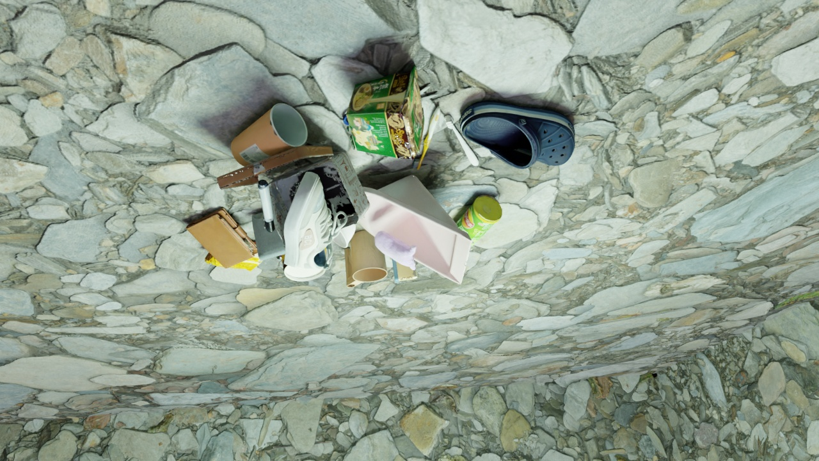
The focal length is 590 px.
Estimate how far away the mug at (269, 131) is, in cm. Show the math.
Opposite edges: (230, 147), (304, 119)
Physical span ≈ 13.3 cm
Span in the image = √((304 - 230)² + (147 - 119)²) = 79 px
Distance from the camera = focal length × physical span / span in the image = 590 × 13.3 / 79 = 99.3 cm
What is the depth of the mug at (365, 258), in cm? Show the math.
Opposite edges: (363, 229), (363, 283)
Physical span ≈ 13.1 cm
Span in the image = 283 - 229 = 54 px
Distance from the camera = focal length × physical span / span in the image = 590 × 13.1 / 54 = 143.1 cm
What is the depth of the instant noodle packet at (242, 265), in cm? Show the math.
Opposite edges: (205, 262), (261, 261)
Physical span ≈ 13.2 cm
Span in the image = √((261 - 205)² + (262 - 261)²) = 56 px
Distance from the camera = focal length × physical span / span in the image = 590 × 13.2 / 56 = 139.1 cm
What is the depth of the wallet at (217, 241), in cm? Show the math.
Opposite edges: (207, 214), (240, 263)
Physical span ≈ 12.9 cm
Span in the image = √((240 - 207)² + (263 - 214)²) = 59 px
Distance from the camera = focal length × physical span / span in the image = 590 × 12.9 / 59 = 129.0 cm
